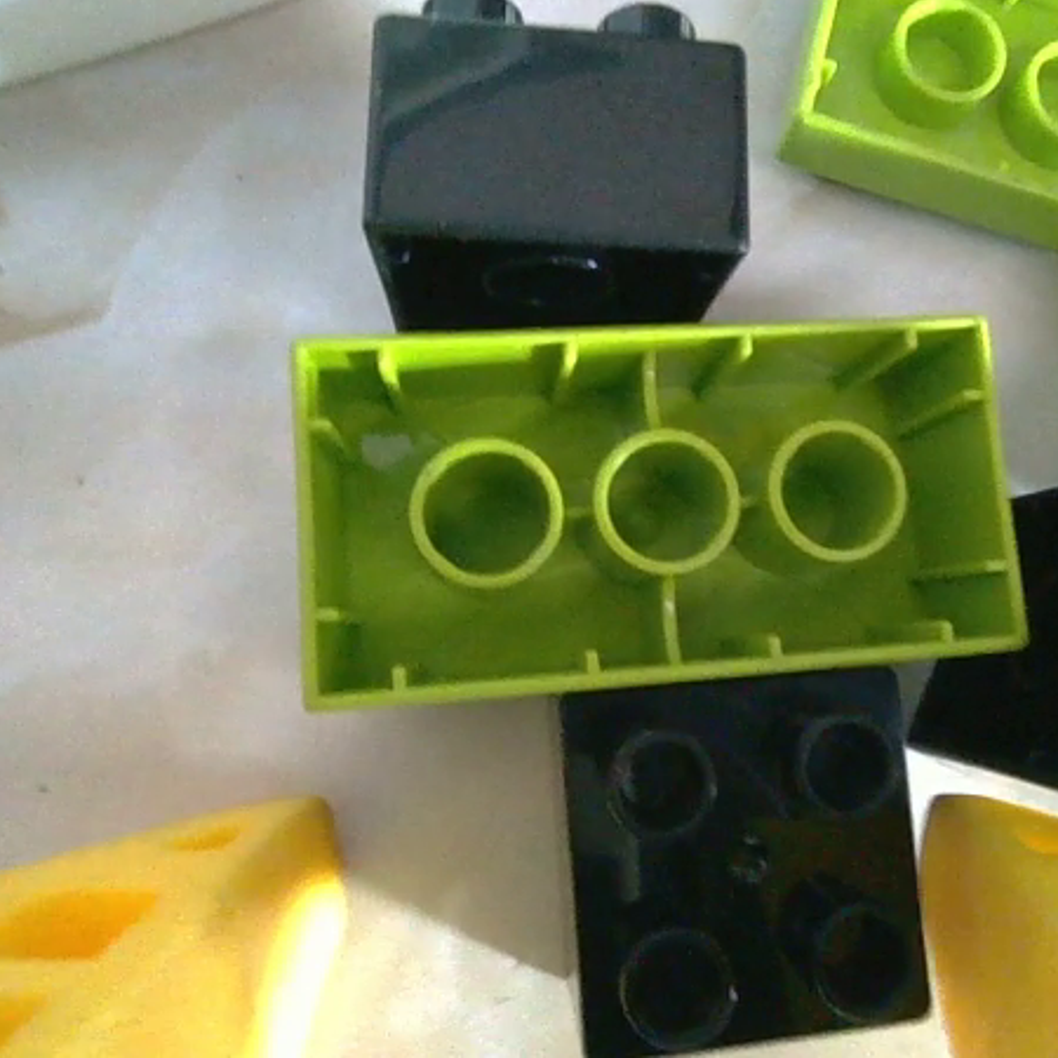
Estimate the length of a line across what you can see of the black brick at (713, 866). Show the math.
Physical size ~ 3.0 cm
Opposite edges: (571, 879), (913, 849)
Size in pixels = sqrt((913 - 571)**2 + (879 - 849)**2) = 343 px
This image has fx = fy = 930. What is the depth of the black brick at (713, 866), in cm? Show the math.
Depth = focal length * physical size / size in pixels = 930 * 3.0 / 343 = 8.1 cm
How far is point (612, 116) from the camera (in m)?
0.076
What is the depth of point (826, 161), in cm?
10.5
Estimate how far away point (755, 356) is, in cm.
9.1
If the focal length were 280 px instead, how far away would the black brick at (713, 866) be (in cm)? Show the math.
Depth = focal length * physical size / size in pixels = 280 * 3.0 / 343 = 2.4 cm
